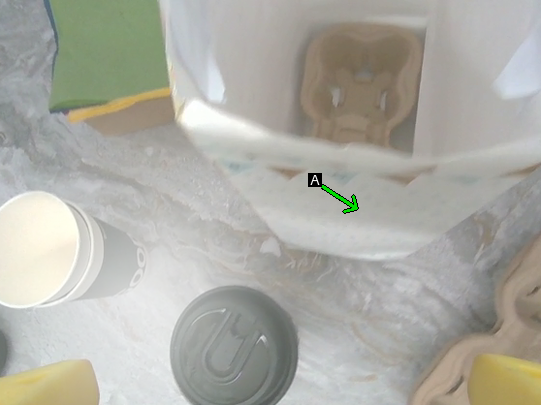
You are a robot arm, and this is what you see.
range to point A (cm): 18
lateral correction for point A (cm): right 4
